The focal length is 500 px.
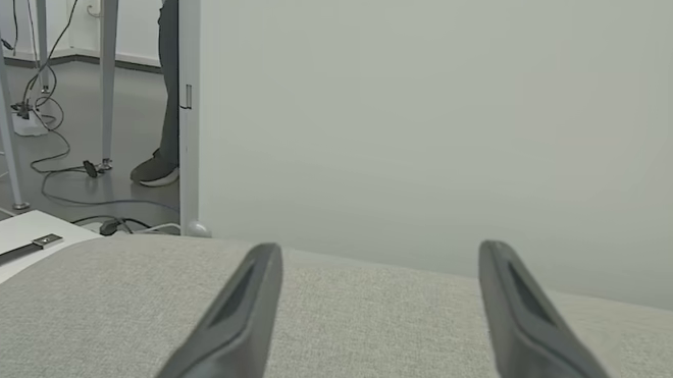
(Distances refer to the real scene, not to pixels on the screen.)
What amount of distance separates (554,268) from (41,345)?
591 mm

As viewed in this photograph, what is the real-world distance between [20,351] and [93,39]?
2.806 metres

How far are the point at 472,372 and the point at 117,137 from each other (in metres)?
1.732

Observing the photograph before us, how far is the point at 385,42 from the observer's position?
60.3 cm

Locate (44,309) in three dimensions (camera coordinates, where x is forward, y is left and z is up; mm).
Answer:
(359, 210, -87)

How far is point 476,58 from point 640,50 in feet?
0.592

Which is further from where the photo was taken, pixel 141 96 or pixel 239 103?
pixel 141 96

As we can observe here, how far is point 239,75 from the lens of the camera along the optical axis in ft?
2.144

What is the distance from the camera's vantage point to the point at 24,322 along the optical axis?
34.2cm

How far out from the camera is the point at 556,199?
625 mm

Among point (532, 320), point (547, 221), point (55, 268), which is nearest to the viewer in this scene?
point (532, 320)

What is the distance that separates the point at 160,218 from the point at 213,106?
650mm

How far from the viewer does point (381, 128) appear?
0.640 metres

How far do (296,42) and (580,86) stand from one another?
34.1 centimetres

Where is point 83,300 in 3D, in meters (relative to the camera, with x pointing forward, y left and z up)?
(0.369, 0.187, -0.082)

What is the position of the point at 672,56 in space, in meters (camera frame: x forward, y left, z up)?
(0.544, -0.375, 0.149)

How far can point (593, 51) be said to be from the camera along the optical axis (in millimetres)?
559

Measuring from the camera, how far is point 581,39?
0.558m

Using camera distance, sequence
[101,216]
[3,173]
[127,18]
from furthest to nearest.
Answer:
1. [127,18]
2. [3,173]
3. [101,216]

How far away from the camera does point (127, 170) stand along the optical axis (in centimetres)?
151.5

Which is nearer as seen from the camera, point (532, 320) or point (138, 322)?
point (532, 320)

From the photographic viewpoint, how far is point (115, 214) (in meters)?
1.231

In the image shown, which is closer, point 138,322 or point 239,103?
point 138,322
